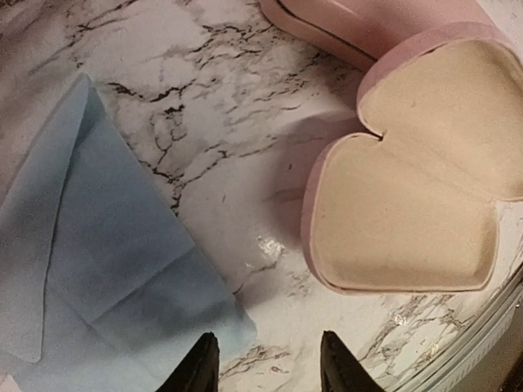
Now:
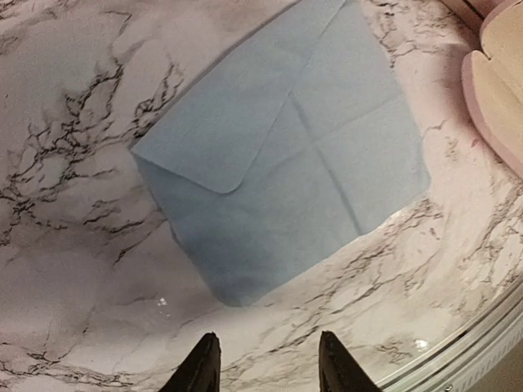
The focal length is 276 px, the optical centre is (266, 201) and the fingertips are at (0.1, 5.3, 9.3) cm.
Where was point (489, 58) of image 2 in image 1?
[379, 136]
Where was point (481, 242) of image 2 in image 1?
[367, 352]
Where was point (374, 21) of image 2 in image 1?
[144, 136]
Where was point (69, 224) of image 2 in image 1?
out of view
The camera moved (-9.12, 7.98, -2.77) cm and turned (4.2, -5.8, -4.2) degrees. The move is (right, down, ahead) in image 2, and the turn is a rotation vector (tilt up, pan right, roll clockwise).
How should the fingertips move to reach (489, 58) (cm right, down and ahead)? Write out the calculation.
Same point in image 1: (379, 136)
Lens distortion: too large to triangulate
Depth by eye ≈ 12.5 cm
Right of the camera ≈ 14.8 cm
Down from the camera ≈ -9.5 cm
Offset = (right, down, depth) - fingertips = (14.8, -9.5, 12.5) - (0.1, 5.3, 9.3) = (14.7, -14.8, 3.2) cm
Between the fingers? no
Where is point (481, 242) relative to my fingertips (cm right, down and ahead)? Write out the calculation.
Same point in image 1: (367, 352)
Lens distortion: too large to triangulate
Depth by eye ≈ 16.2 cm
Right of the camera ≈ 16.1 cm
Down from the camera ≈ 3.0 cm
Offset = (right, down, depth) - fingertips = (16.1, 3.0, 16.2) - (0.1, 5.3, 9.3) = (16.0, -2.3, 6.9) cm
Between the fingers? no
